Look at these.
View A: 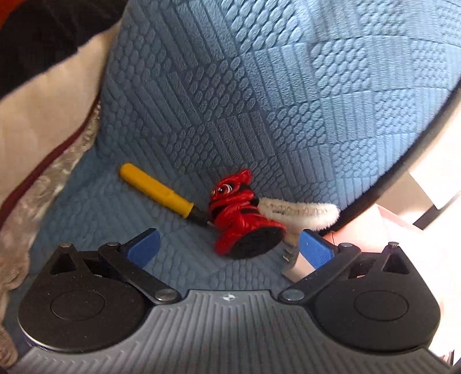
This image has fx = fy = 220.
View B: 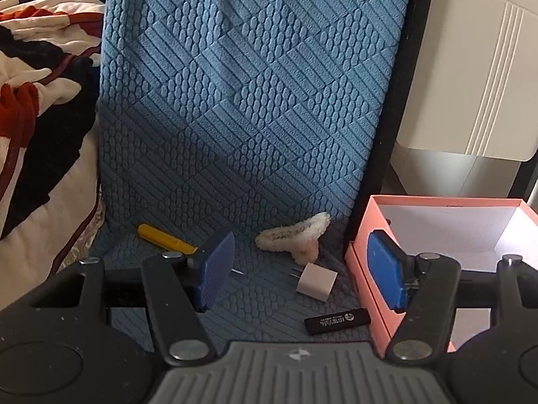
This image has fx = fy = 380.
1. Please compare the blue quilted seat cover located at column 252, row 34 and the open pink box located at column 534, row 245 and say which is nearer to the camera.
the blue quilted seat cover
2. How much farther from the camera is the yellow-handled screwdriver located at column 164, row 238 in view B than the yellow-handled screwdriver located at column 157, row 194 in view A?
24.9 cm
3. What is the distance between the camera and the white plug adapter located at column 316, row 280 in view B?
46.7 cm
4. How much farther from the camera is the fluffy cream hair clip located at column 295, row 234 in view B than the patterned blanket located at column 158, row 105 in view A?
32.0 cm
